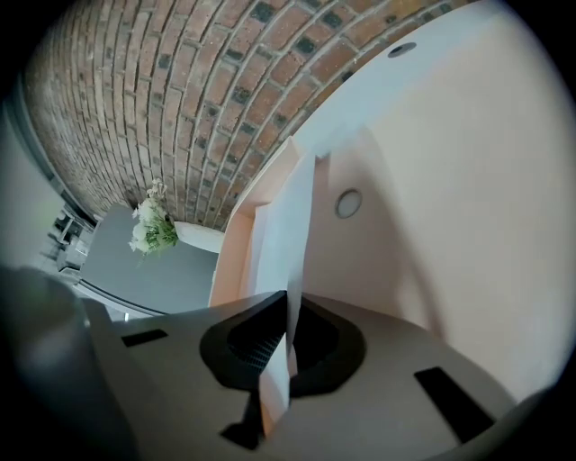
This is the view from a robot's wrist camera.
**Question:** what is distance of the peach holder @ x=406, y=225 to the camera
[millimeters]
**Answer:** 69 mm

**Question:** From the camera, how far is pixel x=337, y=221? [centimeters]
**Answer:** 11.8 cm

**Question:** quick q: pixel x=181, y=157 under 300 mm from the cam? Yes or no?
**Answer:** No

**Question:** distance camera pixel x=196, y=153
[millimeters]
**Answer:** 377 mm

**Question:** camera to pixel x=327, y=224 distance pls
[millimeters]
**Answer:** 128 mm

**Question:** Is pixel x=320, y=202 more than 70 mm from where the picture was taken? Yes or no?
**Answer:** Yes

